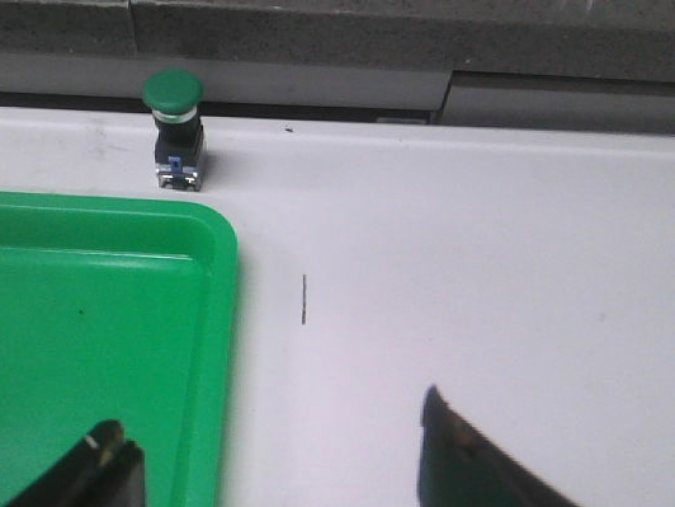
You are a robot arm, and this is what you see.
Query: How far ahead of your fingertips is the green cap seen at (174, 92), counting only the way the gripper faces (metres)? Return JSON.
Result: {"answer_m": 0.307}
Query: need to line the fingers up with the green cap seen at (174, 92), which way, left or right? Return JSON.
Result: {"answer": "left"}
